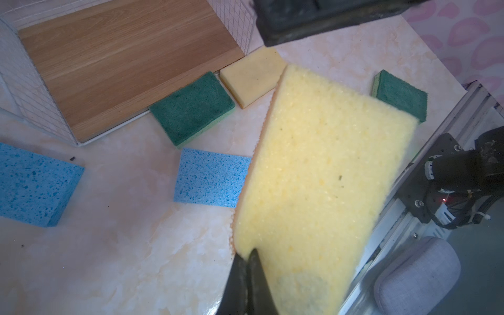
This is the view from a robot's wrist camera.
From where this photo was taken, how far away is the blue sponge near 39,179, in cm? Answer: 22.0 cm
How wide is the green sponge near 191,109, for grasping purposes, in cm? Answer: 7.3 cm
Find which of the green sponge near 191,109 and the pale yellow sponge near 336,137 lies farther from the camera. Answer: The green sponge
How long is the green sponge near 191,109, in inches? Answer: 4.4 in
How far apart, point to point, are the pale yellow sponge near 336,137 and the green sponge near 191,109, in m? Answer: 0.237 m
